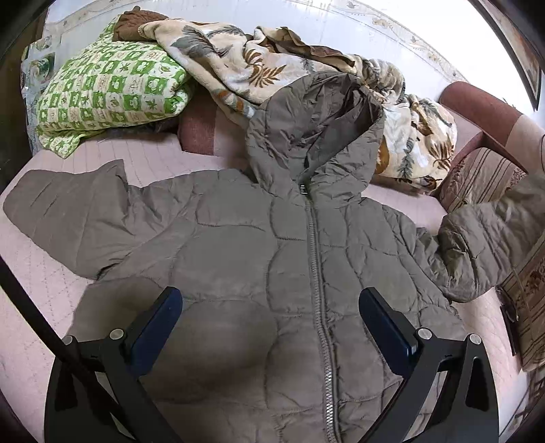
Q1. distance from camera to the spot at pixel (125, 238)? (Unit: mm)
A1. 191 millimeters

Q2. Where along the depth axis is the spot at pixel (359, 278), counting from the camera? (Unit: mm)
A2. 242 millimeters

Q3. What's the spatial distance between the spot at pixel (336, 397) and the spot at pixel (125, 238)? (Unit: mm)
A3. 263 millimeters

